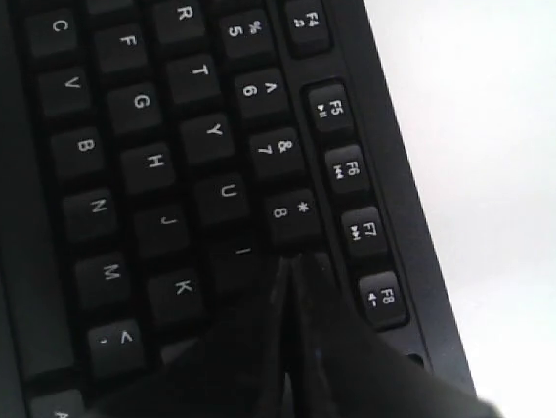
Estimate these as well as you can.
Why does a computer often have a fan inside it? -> The fan moves air to keep the parts from overheating.
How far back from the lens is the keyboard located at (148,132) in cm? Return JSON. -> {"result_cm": 14.3}
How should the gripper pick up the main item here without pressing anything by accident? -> Hold it by its outer edges
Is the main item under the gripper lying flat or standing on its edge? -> Lying flat
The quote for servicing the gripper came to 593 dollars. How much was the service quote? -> The service quote was 593 dollars.
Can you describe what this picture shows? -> A black computer keyboard rests at an angle on a white surface, with a dark, blurry gripper at the bottom of the view.
